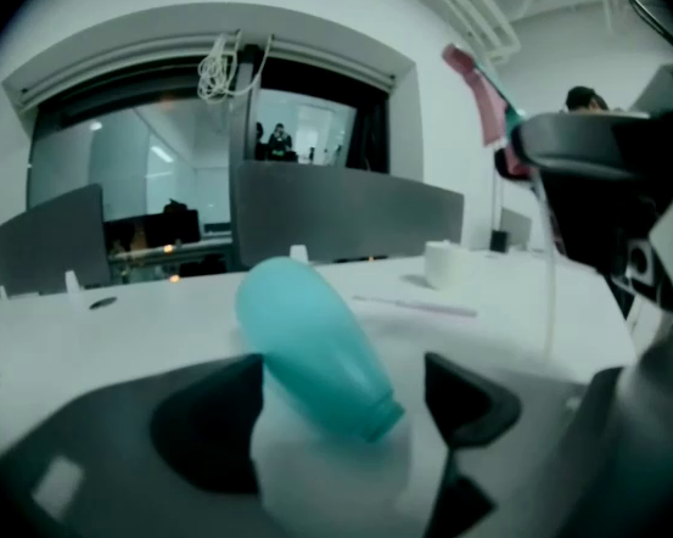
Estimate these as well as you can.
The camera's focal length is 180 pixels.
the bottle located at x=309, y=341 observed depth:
9cm
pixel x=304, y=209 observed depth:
41cm
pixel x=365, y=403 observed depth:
7cm
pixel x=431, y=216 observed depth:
57cm
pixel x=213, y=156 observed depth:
305cm
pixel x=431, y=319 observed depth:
21cm
